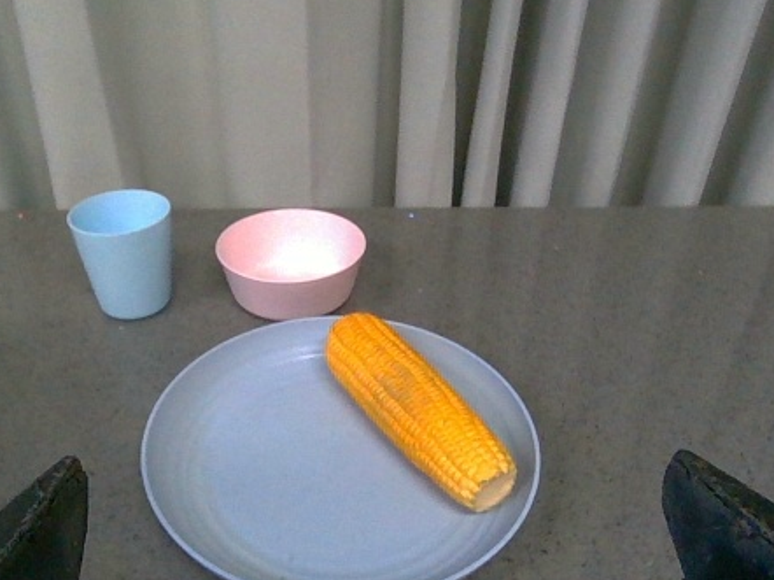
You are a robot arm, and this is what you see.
Right or left — which way should the gripper go to line up with the plate at x=274, y=482? -> left
In this image, should the gripper shift left or right to narrow the gap between itself and the corn? -> right
Suppose the gripper extends 100 millimeters forward. Do the fingertips end up beyond the point level with the plate at x=274, y=482? Return a boolean. -> false
In the picture, does the path from the plate at x=274, y=482 to the corn go down or up? -> up
